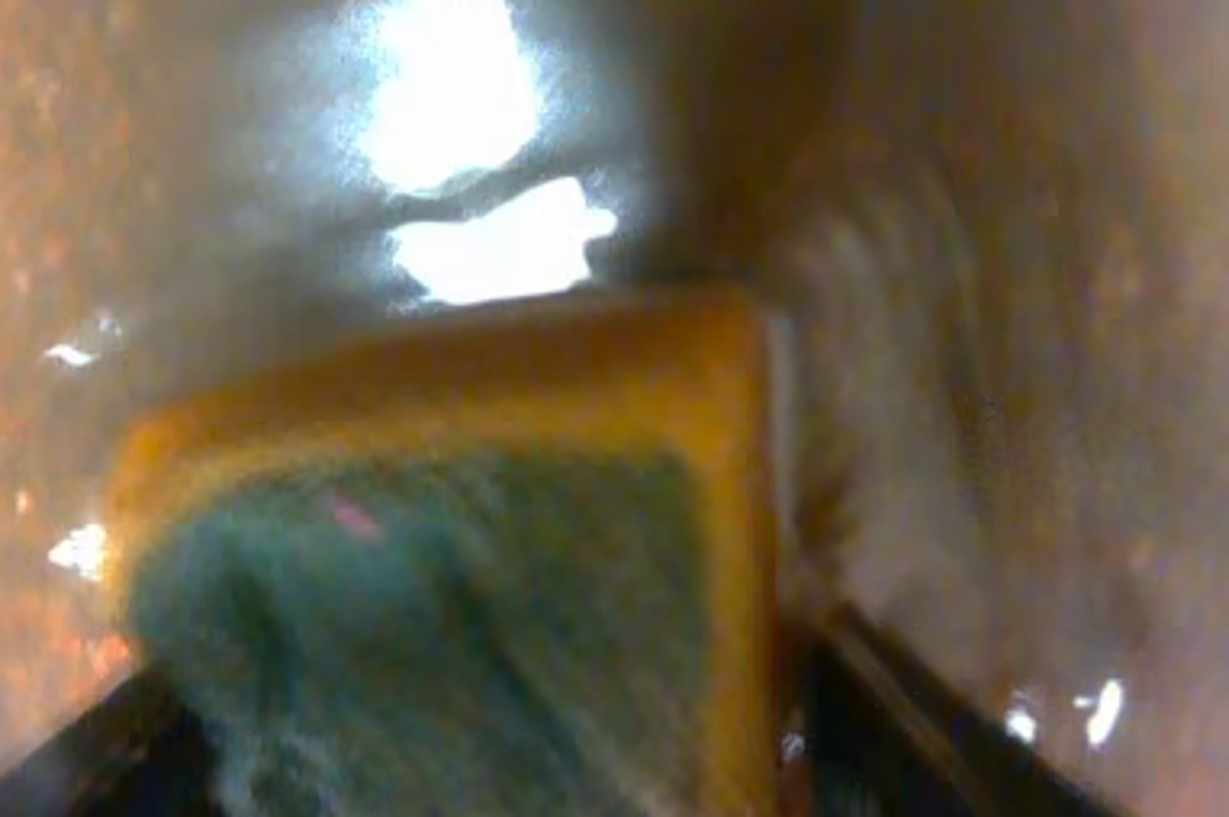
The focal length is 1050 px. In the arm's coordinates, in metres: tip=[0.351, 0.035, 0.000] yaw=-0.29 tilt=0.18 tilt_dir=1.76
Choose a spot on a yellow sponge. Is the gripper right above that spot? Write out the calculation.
Yellow sponge: at (474, 541)
Where the gripper would land: (529, 658)
Offset right in the picture ≈ -0.002 m
Offset up in the picture ≈ 0.022 m
Picture right, in the arm's axes = (cos(yaw), sin(yaw)) = (cos(-0.29), sin(-0.29)) = (0.958, -0.286)
Picture up, in the arm's axes = (-sin(yaw), cos(yaw)) = (0.286, 0.958)
Move = offset right × picture right + offset up × picture up = -0.002 × (0.958, -0.286) + 0.022 × (0.286, 0.958) = (0.004, 0.022) m
New position = tip + move = (0.351, 0.035) + (0.004, 0.022) = (0.355, 0.057) m
Length of the move = √(0.004² + 0.022²) = 0.022 m
Lined up (within 0.02 m)? 0.022 ≥ 0.02, so no
